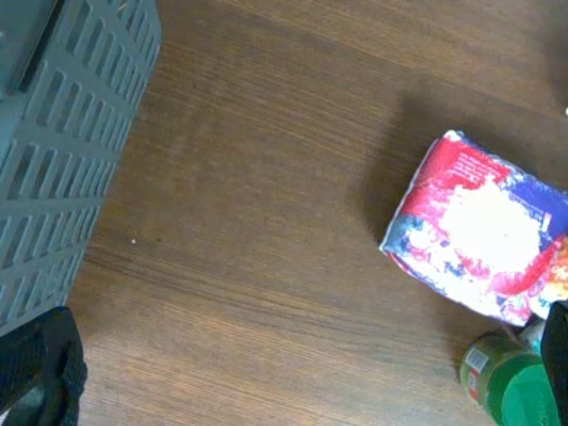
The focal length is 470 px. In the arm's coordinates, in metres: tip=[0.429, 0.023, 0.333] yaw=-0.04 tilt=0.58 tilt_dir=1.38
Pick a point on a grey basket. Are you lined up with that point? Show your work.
Grey basket: pixel (5, 32)
Where the gripper would land: (276, 243)
Gap right in the image ≈ -0.105 m
Gap up in the image ≈ 0.087 m
Image right, in the arm's axes = (cos(yaw), sin(yaw)) = (cos(-0.04), sin(-0.04)) = (0.999, -0.040)
Image up, in the arm's axes = (-sin(yaw), cos(yaw)) = (0.040, 0.999)
Move = gap right * image right + gap up * image up = -0.105 * (0.999, -0.040) + 0.087 * (0.040, 0.999) = (-0.101, 0.091) m
Goal = tip + move = (0.429, 0.023) + (-0.101, 0.091) = (0.328, 0.114) m
Distance to move = sqrt((-0.101)^2 + 0.091^2) = 0.136 m
Lined up (within 0.02 m)? 0.136 >= 0.02, so no
